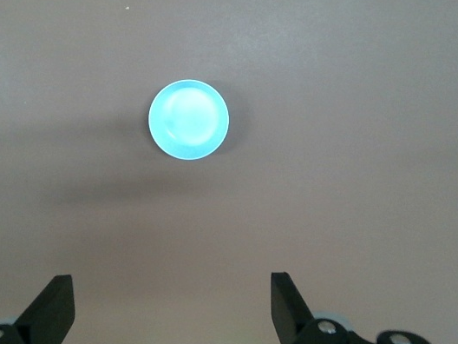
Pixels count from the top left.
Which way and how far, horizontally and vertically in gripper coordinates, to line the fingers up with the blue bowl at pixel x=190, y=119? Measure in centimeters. Move the gripper 0.7 centimeters right and 7.5 centimeters up.
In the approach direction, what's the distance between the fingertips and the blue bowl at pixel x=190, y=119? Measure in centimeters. Looks like 39.1 centimeters.
